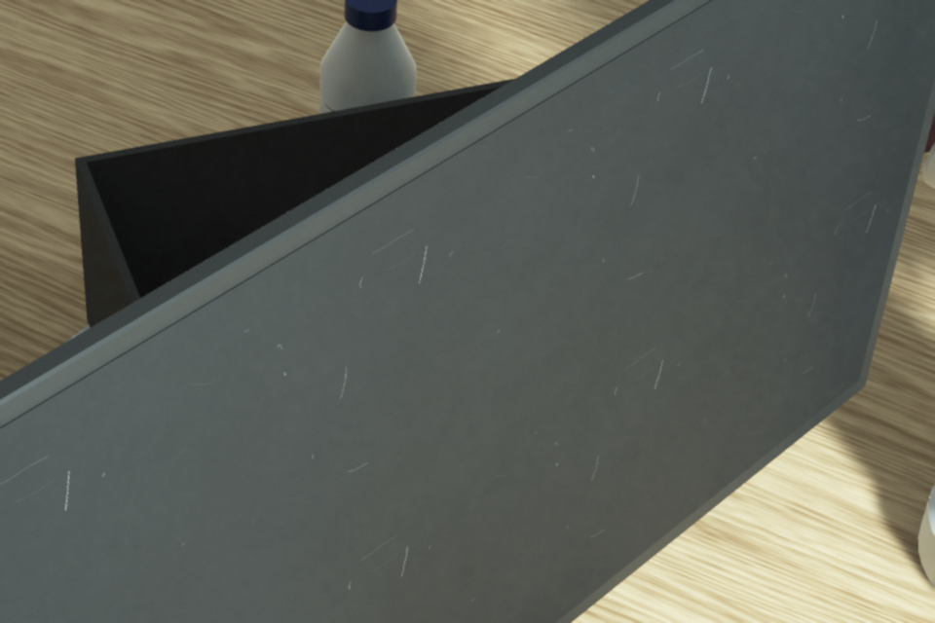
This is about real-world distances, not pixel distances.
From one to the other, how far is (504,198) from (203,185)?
50.7 cm

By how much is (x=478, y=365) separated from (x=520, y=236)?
0.055 meters

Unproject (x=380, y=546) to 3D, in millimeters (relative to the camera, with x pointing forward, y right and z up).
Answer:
(830, -33, -88)

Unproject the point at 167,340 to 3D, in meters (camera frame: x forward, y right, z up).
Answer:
(0.663, -0.090, -0.009)

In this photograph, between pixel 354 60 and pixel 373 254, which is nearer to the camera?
pixel 373 254

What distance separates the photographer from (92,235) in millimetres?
1204

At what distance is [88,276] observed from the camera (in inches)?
49.16

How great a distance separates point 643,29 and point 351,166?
0.514 metres

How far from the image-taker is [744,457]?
1057 millimetres

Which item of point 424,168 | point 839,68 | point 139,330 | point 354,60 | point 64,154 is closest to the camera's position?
point 139,330

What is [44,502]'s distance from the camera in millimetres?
659

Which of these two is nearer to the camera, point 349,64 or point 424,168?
point 424,168

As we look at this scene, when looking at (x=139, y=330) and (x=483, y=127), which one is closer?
(x=139, y=330)

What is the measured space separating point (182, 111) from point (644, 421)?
0.580 meters

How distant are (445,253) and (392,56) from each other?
53.4cm

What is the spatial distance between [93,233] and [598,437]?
0.388 meters

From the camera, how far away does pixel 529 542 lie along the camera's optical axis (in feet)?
3.040

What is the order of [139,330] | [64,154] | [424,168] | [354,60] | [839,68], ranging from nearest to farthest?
[139,330] < [424,168] < [839,68] < [354,60] < [64,154]

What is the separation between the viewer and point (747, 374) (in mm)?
1007

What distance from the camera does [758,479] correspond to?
122.6cm

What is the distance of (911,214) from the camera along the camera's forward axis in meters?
1.404

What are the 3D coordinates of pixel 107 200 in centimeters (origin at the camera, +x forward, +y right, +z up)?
(122.8, -19.9, 6.2)

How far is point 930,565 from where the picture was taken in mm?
1170
